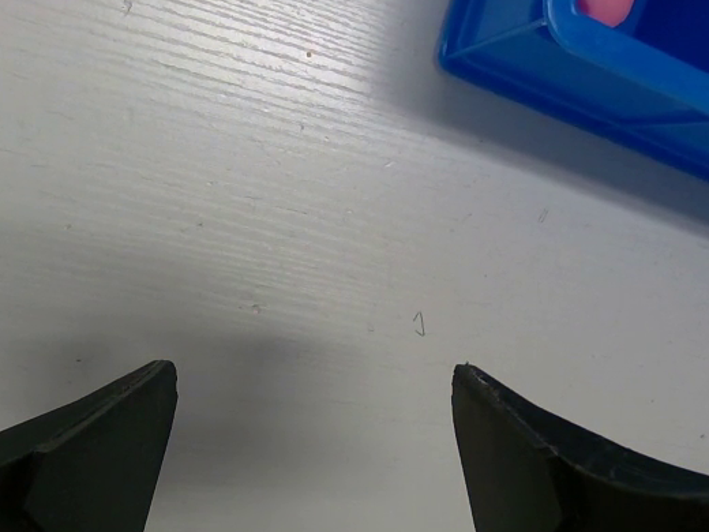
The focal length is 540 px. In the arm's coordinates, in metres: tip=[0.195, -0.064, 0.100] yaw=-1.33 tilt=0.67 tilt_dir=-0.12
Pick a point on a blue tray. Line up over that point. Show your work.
Blue tray: at (675, 83)
Spot straight below the gripper: (263, 300)
Offset right in the picture: about 0.112 m
Offset up in the picture: about 0.081 m
Picture right, in the arm's axes = (cos(yaw), sin(yaw)) = (cos(-1.33), sin(-1.33)) = (0.238, -0.971)
Picture up, in the arm's axes = (-sin(yaw), cos(yaw)) = (0.971, 0.238)
Move = offset right * picture right + offset up * picture up = 0.112 * (0.238, -0.971) + 0.081 * (0.971, 0.238) = (0.105, -0.089) m
New position = tip + move = (0.195, -0.064) + (0.105, -0.089) = (0.300, -0.153) m
Distance to move = sqrt(0.105^2 + (-0.089)^2) = 0.138 m
Lined up already (within 0.02 m)? 0.138 >= 0.02, so no
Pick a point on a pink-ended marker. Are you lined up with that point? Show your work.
Pink-ended marker: at (606, 6)
Spot straight below the gripper: (263, 300)
Offset right in the picture: about 0.118 m
Offset up in the picture: about 0.113 m
Picture right, in the arm's axes = (cos(yaw), sin(yaw)) = (cos(-1.33), sin(-1.33)) = (0.238, -0.971)
Picture up, in the arm's axes = (-sin(yaw), cos(yaw)) = (0.971, 0.238)
Move = offset right * picture right + offset up * picture up = 0.118 * (0.238, -0.971) + 0.113 * (0.971, 0.238) = (0.138, -0.088) m
New position = tip + move = (0.195, -0.064) + (0.138, -0.088) = (0.333, -0.152) m
Distance to move = sqrt(0.138^2 + (-0.088)^2) = 0.164 m
Lined up (within 0.02 m)? 0.164 >= 0.02, so no
